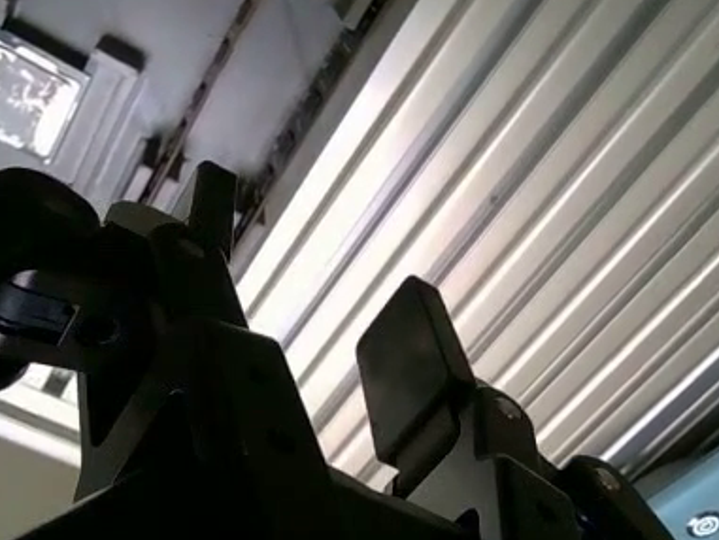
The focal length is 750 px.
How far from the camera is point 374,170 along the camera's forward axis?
0.30m

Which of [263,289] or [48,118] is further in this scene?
[263,289]

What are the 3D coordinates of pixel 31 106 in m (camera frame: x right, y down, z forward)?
(-0.113, -0.057, 0.248)

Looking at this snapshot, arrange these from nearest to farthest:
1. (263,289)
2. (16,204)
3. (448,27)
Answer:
(16,204), (448,27), (263,289)

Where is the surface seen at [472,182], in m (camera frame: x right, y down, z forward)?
(0.044, -0.035, 0.306)

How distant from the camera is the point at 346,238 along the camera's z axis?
1.021ft

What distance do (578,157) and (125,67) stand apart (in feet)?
0.58

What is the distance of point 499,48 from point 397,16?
0.04 metres

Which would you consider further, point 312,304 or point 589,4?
point 312,304

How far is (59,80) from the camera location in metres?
0.25

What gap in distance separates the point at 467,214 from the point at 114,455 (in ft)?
0.77

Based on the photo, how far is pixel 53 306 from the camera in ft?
0.32

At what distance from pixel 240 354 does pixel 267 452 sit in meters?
0.02

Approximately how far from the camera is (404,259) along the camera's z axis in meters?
0.32

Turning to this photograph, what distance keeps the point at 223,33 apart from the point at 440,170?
100 millimetres

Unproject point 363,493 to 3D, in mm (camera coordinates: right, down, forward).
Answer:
(0, 27, 89)

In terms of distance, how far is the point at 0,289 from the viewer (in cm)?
9.2

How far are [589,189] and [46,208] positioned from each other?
0.26m

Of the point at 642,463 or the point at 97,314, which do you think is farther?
the point at 642,463

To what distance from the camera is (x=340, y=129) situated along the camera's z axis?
0.29m

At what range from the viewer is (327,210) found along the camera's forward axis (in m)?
0.30

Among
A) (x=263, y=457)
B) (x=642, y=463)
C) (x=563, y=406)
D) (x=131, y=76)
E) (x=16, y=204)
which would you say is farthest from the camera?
(x=642, y=463)

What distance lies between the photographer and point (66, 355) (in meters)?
0.10
